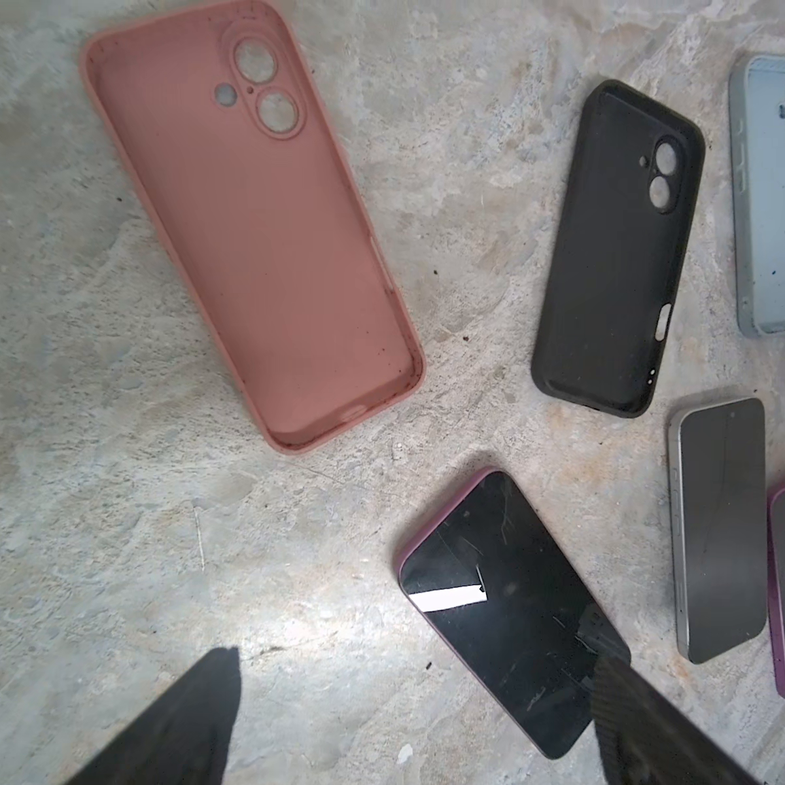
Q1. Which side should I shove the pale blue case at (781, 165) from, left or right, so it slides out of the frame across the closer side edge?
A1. left

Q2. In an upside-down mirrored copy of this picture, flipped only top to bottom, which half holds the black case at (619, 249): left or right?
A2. right

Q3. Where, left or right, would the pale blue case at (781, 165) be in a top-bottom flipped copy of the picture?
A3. right

